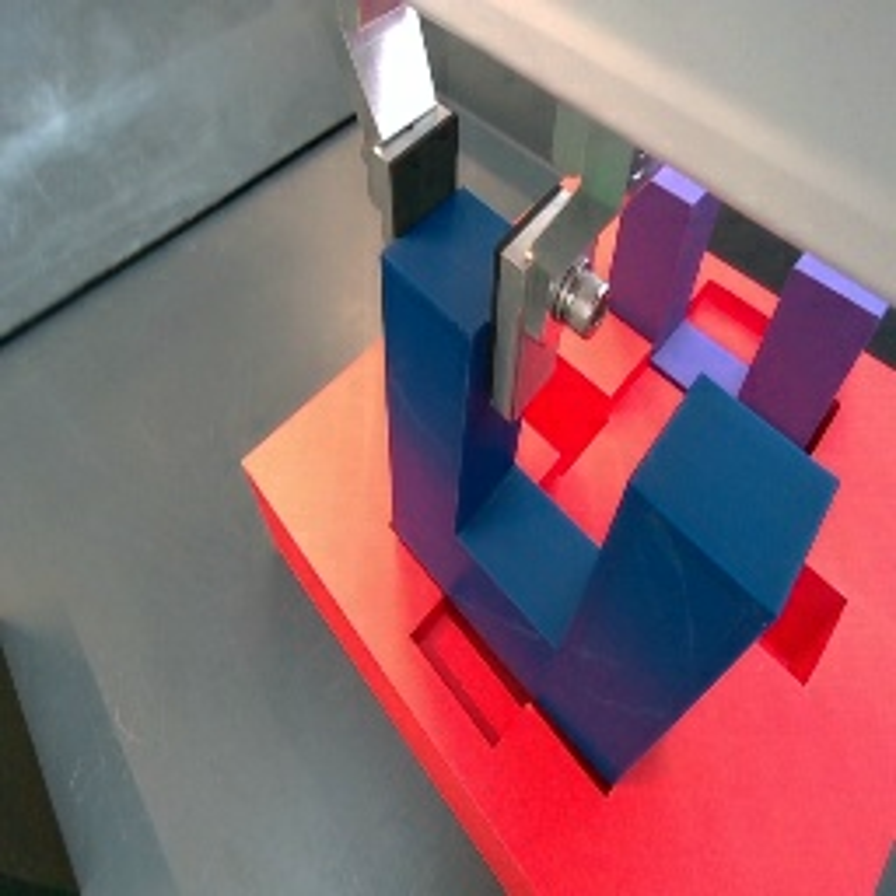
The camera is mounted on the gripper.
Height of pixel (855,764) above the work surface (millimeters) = 54
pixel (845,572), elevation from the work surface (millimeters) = 54
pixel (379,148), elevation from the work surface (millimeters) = 167
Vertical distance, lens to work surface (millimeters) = 237
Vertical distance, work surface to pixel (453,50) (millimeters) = 23
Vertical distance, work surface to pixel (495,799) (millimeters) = 54
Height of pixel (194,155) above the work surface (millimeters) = 25
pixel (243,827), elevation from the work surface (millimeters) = 0
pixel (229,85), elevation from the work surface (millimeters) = 41
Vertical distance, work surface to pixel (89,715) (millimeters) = 0
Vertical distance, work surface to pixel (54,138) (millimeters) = 54
